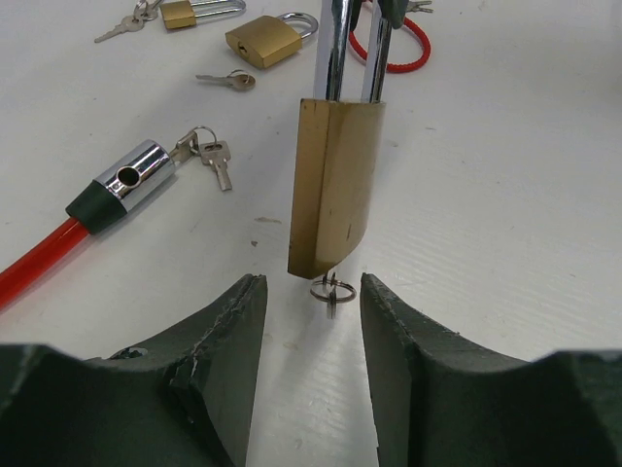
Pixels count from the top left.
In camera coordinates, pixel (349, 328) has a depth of 7.2 in.
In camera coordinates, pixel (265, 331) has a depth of 7.2 in.
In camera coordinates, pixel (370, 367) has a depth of 4.8 in.
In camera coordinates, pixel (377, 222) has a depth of 8.4 in.
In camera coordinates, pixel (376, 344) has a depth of 4.3 in.
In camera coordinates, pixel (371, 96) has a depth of 5.3 in.
